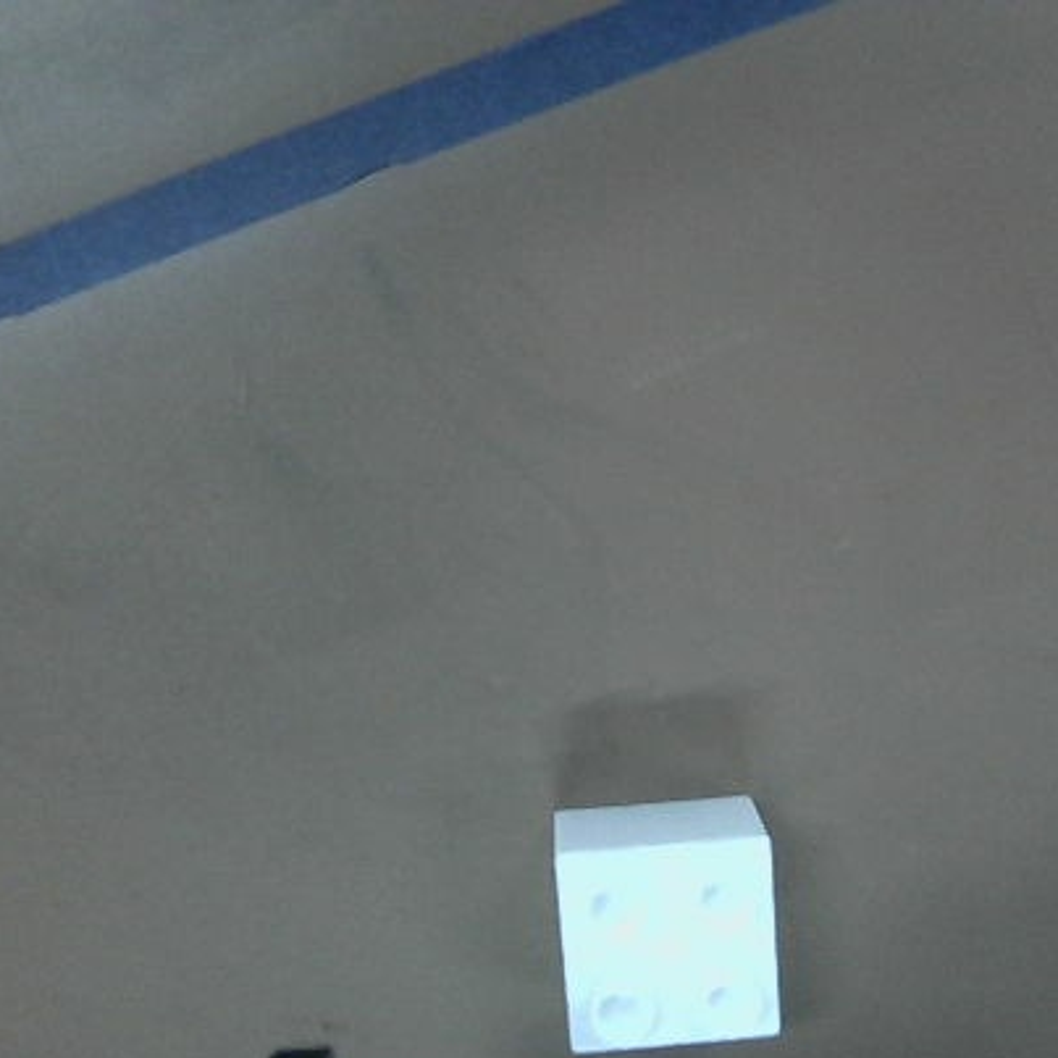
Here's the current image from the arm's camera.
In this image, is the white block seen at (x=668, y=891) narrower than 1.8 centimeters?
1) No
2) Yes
1)
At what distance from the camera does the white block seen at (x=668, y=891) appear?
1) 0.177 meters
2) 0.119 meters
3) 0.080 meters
1)
